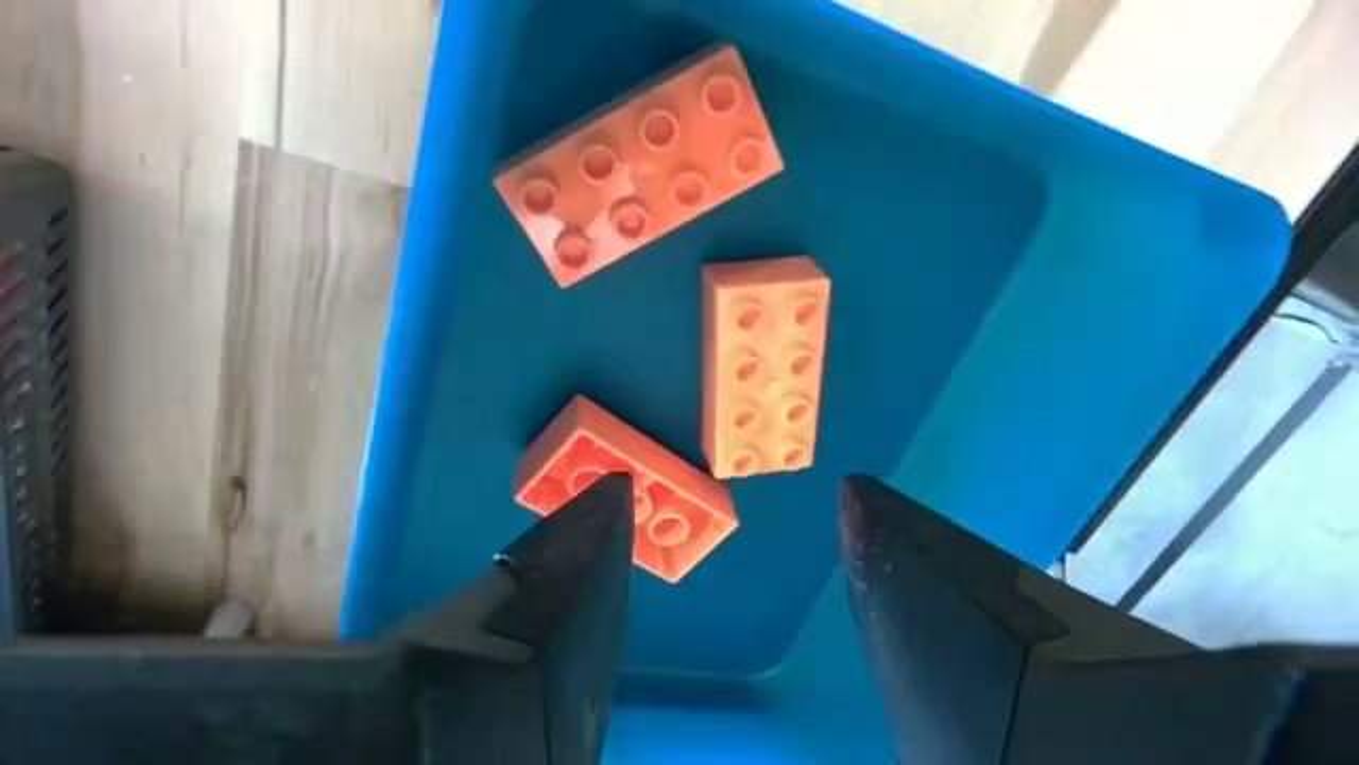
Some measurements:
How wide is the small orange studded plastic brick at [672, 149] from the gripper's point of view (centimeters)?

3.1

How far does the camera sit from the small orange studded plastic brick at [672, 149] (centimeters)?

16.0

wondering how long the small orange studded plastic brick at [672, 149] is
[centimeters]

6.2

